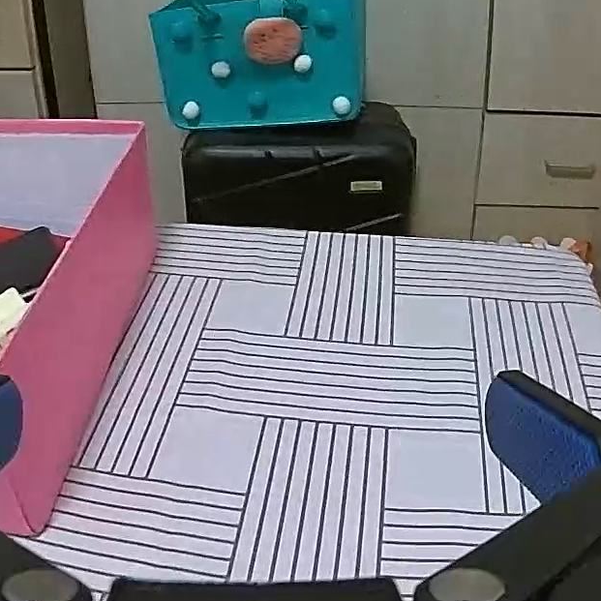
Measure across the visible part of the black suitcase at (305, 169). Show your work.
Actual span ≈ 35.5 cm
Endpoints: (181, 169), (416, 169)
Apparent span = 416 - 181 = 235 px
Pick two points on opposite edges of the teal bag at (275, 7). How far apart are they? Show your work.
Actual span ≈ 31.2 cm
Endpoints: (152, 13), (365, 3)
Apparent span = √((365 - 152)² + (13 - 3)²) = 213 px
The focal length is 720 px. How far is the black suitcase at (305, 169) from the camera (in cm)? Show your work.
Distance = focal length · actual span / apparent span = 720 · 35.5 / 235 = 108.8 cm
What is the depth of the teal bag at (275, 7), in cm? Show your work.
Distance = focal length · actual span / apparent span = 720 · 31.2 / 213 = 105.5 cm
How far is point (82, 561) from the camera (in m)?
0.320
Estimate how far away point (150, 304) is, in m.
0.516
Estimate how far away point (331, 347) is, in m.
0.468
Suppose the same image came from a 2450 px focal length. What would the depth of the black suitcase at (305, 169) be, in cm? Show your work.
Distance = focal length · actual span / apparent span = 2450 · 35.5 / 235 = 370.1 cm
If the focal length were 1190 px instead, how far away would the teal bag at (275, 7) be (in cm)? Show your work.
Distance = focal length · actual span / apparent span = 1190 · 31.2 / 213 = 174.3 cm
